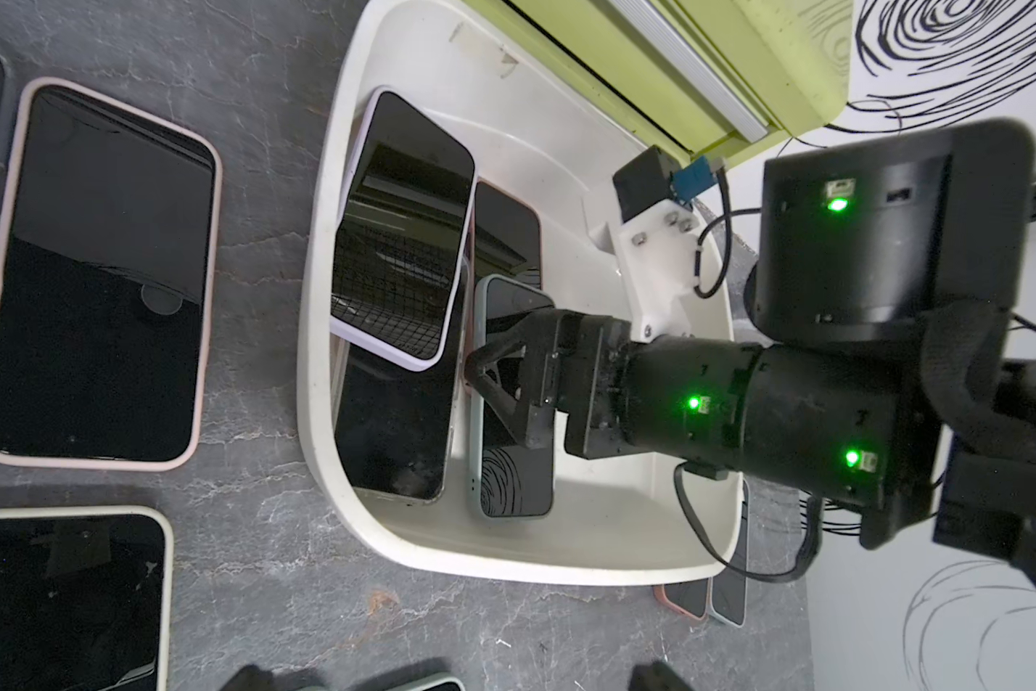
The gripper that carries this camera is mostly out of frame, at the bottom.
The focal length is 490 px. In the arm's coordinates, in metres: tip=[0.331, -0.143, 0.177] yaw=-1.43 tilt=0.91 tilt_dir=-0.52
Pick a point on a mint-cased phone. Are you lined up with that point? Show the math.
Mint-cased phone: pixel (512, 472)
Spot straight below the gripper: (226, 586)
Error right in the picture ~ 0.161 m
Error up in the picture ~ 0.055 m
Picture right, in the arm's axes = (cos(yaw), sin(yaw)) = (cos(-1.43), sin(-1.43)) = (0.140, -0.990)
Picture up, in the arm's axes = (-sin(yaw), cos(yaw)) = (0.990, 0.140)
Move = error right * picture right + error up * picture up = 0.161 * (0.140, -0.990) + 0.055 * (0.990, 0.140) = (0.077, -0.152) m
Goal = tip + move = (0.331, -0.143) + (0.077, -0.152) = (0.408, -0.295) m
Distance to move = sqrt(0.077**2 + (-0.152)**2) = 0.170 m
Lined up (within 0.02 m)? 0.170 >= 0.02, so no
